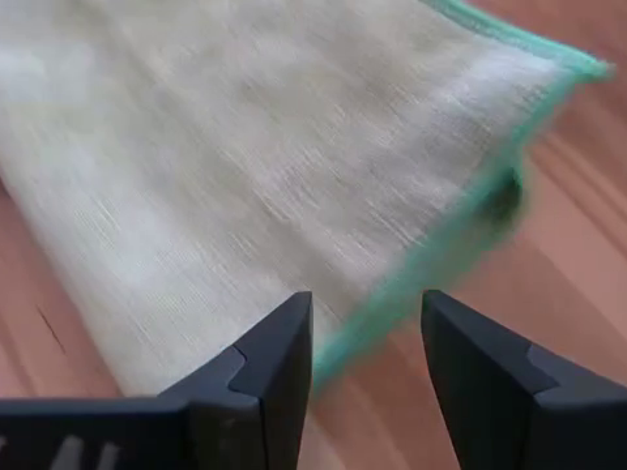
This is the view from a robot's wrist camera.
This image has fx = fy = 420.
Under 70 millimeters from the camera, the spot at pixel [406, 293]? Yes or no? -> No.
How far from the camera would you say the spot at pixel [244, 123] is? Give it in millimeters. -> 165 millimeters.
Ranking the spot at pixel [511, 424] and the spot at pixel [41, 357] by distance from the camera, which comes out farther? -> The spot at pixel [41, 357].
